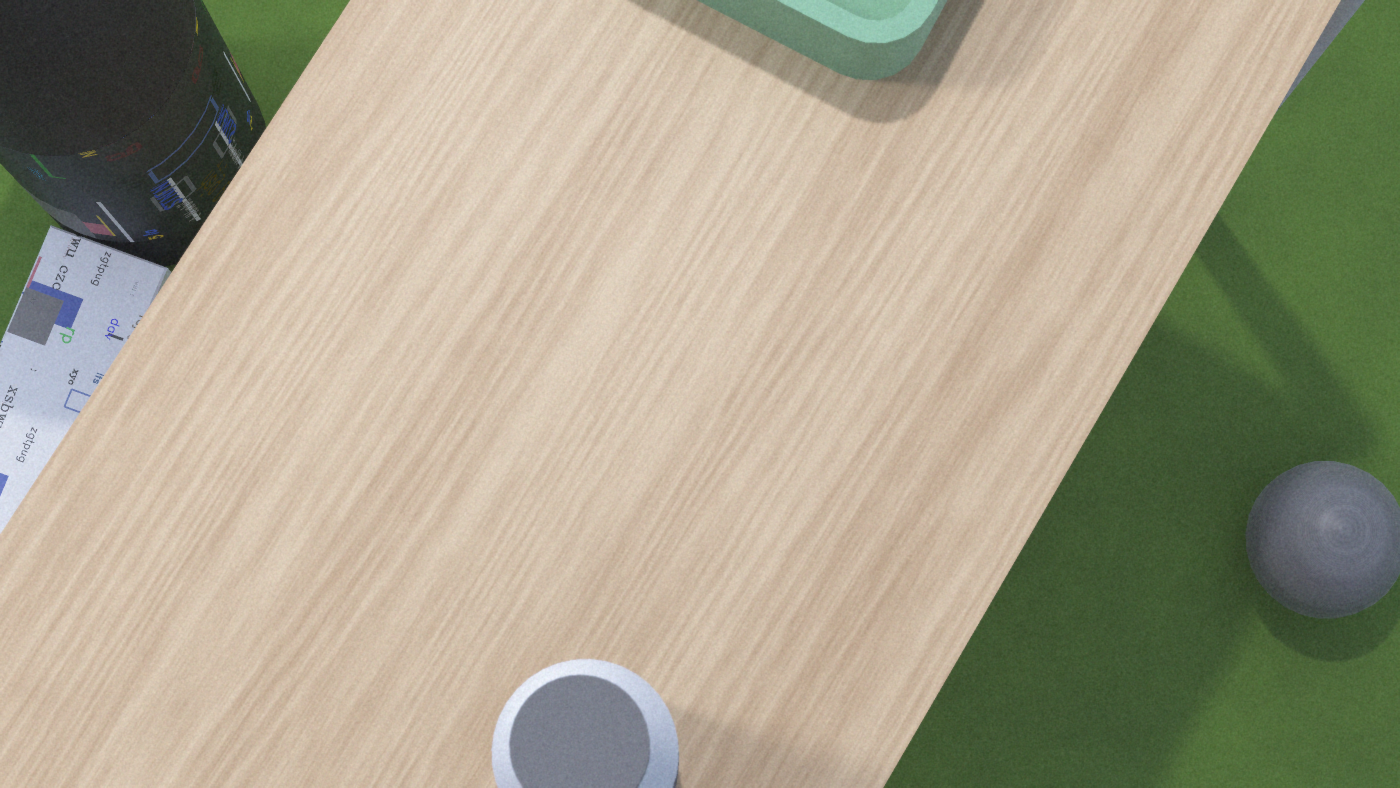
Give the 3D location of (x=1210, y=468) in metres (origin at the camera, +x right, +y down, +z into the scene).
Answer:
(0.190, 0.028, 0.970)

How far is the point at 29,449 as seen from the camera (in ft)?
3.041

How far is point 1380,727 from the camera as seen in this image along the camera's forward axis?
0.953 metres

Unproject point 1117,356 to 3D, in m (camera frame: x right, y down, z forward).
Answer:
(0.111, -0.010, 0.694)

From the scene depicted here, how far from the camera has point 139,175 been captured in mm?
867

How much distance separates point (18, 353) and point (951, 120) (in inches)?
15.41

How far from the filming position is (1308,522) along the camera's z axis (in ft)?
2.992

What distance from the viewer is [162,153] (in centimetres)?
86.2

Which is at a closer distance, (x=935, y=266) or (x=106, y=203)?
(x=935, y=266)

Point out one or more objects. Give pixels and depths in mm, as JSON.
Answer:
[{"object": "ball", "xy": [1325, 539], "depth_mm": 909}]

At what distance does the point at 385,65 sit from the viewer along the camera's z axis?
707 mm

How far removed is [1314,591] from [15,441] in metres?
0.464

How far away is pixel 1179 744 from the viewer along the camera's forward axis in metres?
0.951

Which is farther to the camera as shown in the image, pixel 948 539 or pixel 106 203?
pixel 106 203

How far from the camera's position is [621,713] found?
0.555 m

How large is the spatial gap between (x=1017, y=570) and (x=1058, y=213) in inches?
11.24

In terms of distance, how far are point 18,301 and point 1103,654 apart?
41.5 centimetres
